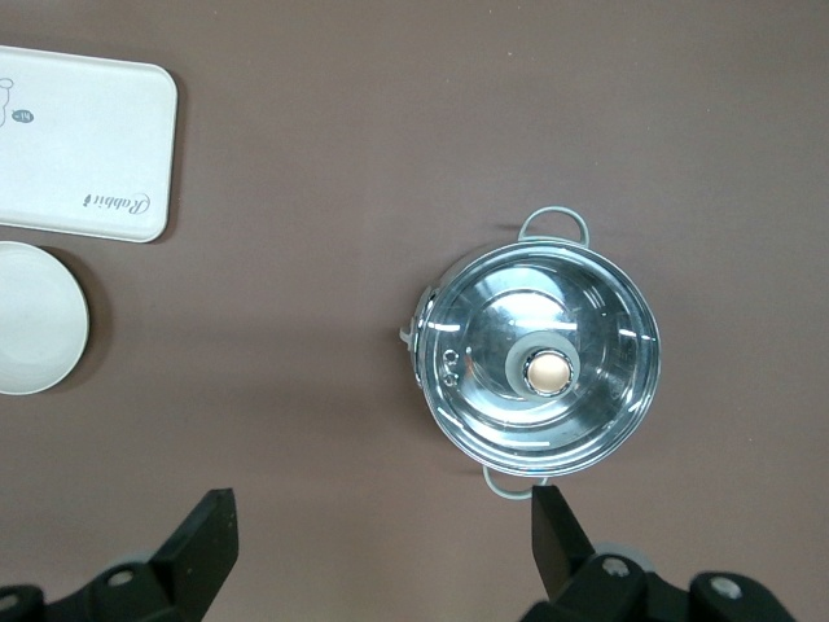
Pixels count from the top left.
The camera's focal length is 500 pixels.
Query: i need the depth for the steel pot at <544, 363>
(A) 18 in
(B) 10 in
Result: (A) 18 in
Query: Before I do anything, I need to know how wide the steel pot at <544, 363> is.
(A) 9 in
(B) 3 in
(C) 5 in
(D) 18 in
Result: (A) 9 in
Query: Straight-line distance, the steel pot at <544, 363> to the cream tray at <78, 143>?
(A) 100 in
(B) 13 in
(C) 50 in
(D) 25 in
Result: (D) 25 in
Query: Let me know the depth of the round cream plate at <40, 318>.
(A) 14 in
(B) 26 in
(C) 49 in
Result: (B) 26 in
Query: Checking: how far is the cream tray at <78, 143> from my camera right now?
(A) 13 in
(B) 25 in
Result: (B) 25 in
